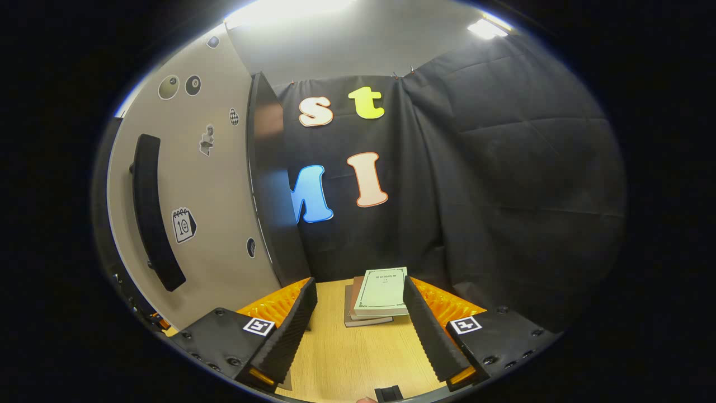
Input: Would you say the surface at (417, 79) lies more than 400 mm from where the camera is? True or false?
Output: True.
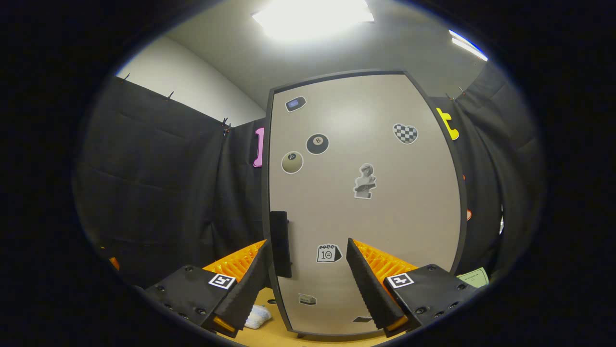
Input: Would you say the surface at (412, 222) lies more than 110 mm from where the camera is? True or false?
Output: True.
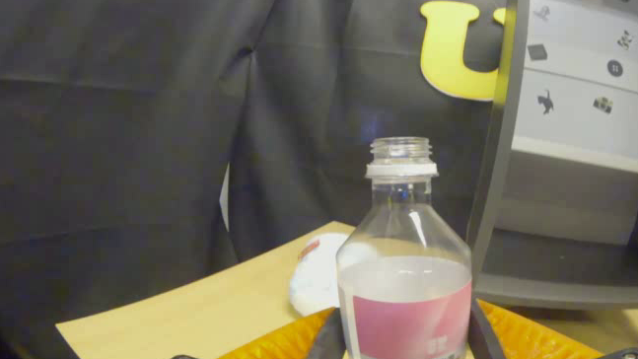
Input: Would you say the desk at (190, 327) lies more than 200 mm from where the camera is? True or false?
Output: True.
